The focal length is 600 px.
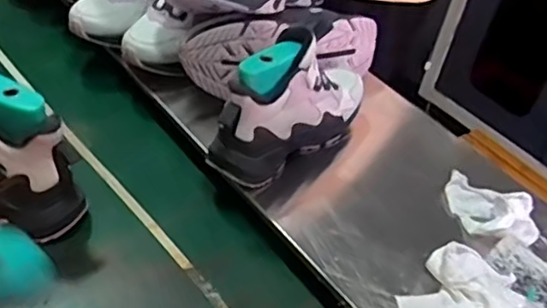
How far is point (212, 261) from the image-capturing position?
2.105ft

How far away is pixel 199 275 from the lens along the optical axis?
590mm

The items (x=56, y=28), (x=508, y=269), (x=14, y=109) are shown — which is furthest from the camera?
(x=56, y=28)

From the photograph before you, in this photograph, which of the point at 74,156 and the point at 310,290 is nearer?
the point at 310,290

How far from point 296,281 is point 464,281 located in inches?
6.38

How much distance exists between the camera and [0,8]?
925 millimetres

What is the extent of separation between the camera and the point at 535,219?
669 millimetres

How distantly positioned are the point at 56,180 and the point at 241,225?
201mm

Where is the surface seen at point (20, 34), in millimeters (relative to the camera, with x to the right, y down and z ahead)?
(-376, -175, 885)

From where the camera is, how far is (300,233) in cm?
61.0

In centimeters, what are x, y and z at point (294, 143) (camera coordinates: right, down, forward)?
(2.2, -1.1, 67.3)

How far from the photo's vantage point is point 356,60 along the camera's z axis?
82.1 cm

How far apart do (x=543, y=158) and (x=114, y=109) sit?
1.451m

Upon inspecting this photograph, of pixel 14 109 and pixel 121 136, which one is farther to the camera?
pixel 121 136

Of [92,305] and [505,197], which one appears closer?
[92,305]

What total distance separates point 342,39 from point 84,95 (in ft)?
1.142

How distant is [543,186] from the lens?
1.166 m

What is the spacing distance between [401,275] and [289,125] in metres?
0.194

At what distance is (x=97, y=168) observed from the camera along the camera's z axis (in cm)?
69.5

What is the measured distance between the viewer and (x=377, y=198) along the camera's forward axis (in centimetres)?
67.0

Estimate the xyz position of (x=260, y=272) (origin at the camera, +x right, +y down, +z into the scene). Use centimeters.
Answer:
(-1.4, 12.6, 62.5)

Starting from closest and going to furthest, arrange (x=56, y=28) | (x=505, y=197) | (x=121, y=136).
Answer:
(x=505, y=197)
(x=121, y=136)
(x=56, y=28)

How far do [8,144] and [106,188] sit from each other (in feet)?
0.477
